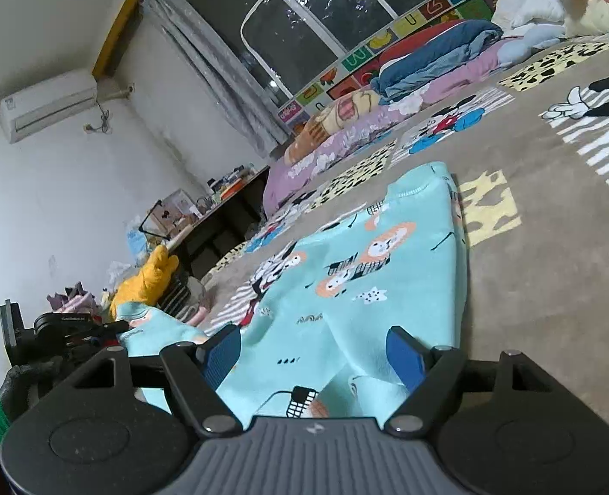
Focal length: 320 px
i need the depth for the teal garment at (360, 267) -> I'd estimate 291 millimetres.
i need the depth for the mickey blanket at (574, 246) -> I'd estimate 145 millimetres.
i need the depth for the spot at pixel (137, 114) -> I'd estimate 2241 millimetres.
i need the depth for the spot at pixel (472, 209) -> I'd estimate 272 millimetres.
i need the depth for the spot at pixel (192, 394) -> I'd estimate 65 millimetres.
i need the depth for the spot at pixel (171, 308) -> I'd estimate 632 millimetres.
